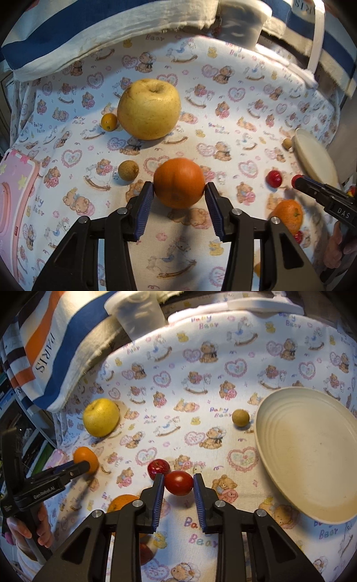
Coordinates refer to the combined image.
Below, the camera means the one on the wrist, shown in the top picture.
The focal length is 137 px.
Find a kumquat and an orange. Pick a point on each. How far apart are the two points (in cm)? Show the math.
Kumquat: pixel (108, 121), depth ≈ 18.5 cm
Orange: pixel (178, 182), depth ≈ 10.3 cm
Offset across the image ≈ 12.4 cm
Depth offset = 18.5 - 10.3 = 8.2 cm
Distance = sqrt(offset across the image^2 + depth offset^2) = sqrt(12.4^2 + 8.2^2) = 14.9 cm
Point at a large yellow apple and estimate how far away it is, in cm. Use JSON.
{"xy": [149, 109], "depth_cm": 15.0}
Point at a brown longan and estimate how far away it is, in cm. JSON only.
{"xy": [128, 170], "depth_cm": 13.9}
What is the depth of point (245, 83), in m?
0.21
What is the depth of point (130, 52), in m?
0.17
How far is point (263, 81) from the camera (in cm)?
20.1
